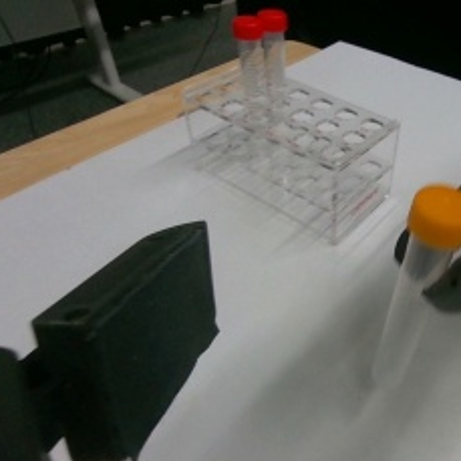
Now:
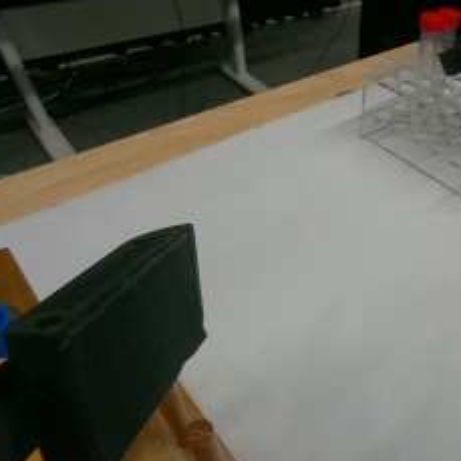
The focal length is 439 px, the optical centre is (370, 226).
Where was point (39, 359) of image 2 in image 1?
on the gripper
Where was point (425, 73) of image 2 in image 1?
[257, 87]
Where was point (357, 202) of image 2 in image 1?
hidden
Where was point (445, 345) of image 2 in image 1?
[285, 438]
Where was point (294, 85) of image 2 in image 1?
[128, 107]
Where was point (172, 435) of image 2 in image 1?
out of view
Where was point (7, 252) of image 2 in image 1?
out of view
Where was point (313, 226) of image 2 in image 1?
hidden
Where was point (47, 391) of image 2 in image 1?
on the gripper
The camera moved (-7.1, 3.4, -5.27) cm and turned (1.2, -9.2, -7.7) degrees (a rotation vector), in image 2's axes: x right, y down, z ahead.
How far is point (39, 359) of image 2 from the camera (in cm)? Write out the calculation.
In image 1: it moves with the camera, so can't triangulate
Depth ≈ 5.5 cm
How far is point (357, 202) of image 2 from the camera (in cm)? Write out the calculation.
In image 1: hidden, so can't triangulate
Depth ≈ 38.2 cm
